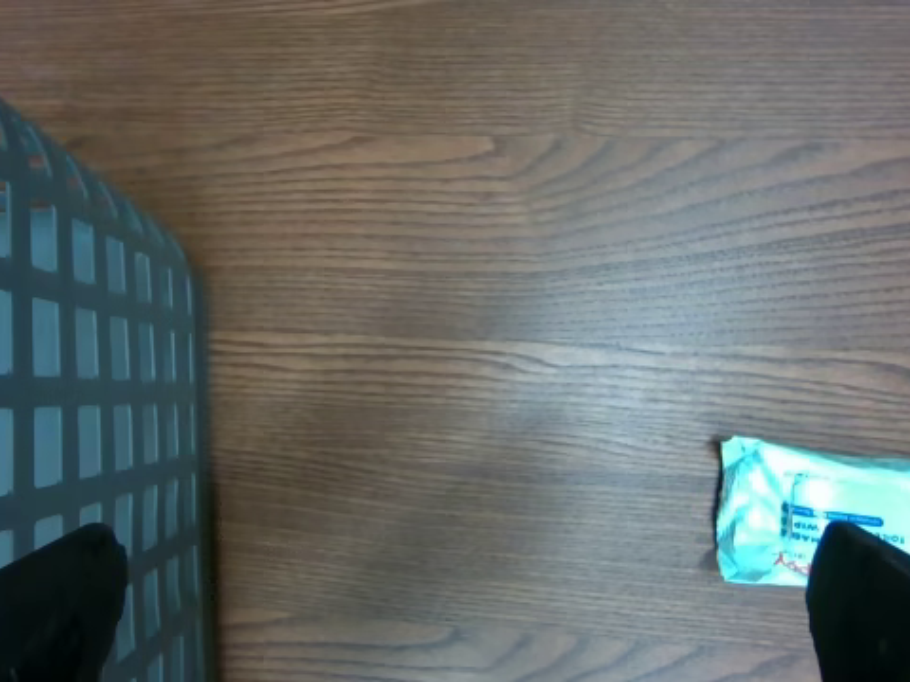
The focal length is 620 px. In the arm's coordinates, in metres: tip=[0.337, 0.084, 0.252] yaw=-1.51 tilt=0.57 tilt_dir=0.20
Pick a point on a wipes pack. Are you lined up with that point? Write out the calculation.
Wipes pack: at (793, 489)
Spot straight below the gripper: (486, 451)
Error right in the picture ≈ 0.157 m
Error up in the picture ≈ -0.016 m
Picture right, in the arm's axes = (cos(yaw), sin(yaw)) = (cos(-1.51), sin(-1.51)) = (0.061, -0.998)
Picture up, in the arm's axes = (-sin(yaw), cos(yaw)) = (0.998, 0.061)
Move = error right × picture right + error up × picture up = 0.157 × (0.061, -0.998) + (-0.016) × (0.998, 0.061) = (-0.006, -0.158) m
Goal = tip + move = (0.337, 0.084) + (-0.006, -0.158) = (0.331, -0.074) m
Length of the move = √((-0.006)² + (-0.158)²) = 0.158 m
Lined up (within 0.02 m)? 0.158 ≥ 0.02, so no
